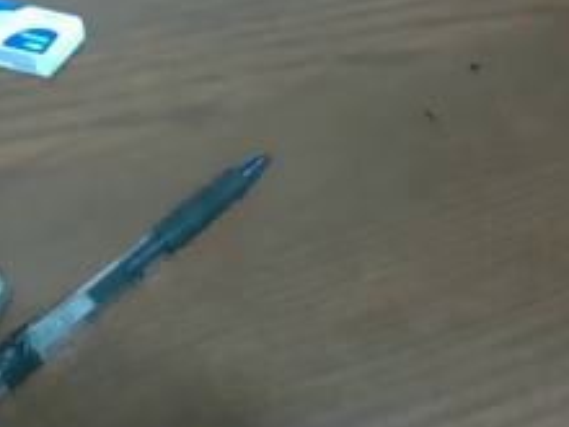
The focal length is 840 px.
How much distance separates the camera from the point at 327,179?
1.030ft

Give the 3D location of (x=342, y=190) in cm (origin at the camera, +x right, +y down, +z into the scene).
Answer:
(2.1, -0.9, 31.0)

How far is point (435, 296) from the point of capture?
279mm

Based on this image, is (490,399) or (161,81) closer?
(490,399)

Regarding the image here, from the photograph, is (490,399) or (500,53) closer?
(490,399)

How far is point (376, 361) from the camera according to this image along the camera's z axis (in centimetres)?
26.1

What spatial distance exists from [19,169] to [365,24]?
167 millimetres

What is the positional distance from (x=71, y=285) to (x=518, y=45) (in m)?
0.220

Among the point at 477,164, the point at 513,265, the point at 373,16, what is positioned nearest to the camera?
the point at 513,265

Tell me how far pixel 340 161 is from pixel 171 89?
80 millimetres

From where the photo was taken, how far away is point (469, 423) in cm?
24.8

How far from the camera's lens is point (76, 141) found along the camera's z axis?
326 millimetres

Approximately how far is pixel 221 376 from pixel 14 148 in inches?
5.18

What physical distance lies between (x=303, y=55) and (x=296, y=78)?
1.7 centimetres

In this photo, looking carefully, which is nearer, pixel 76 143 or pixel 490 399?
pixel 490 399

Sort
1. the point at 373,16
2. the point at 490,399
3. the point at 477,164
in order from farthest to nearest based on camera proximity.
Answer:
the point at 373,16, the point at 477,164, the point at 490,399

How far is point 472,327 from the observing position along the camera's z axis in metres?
0.271

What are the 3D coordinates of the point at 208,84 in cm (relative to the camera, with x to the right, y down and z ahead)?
(-3.2, -5.4, 35.1)

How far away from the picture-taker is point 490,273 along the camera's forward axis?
28.6cm

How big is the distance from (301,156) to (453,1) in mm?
127

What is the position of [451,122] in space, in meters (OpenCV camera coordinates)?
(0.066, -0.036, 0.336)

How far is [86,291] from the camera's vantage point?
0.272m

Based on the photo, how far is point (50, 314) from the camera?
10.43 inches
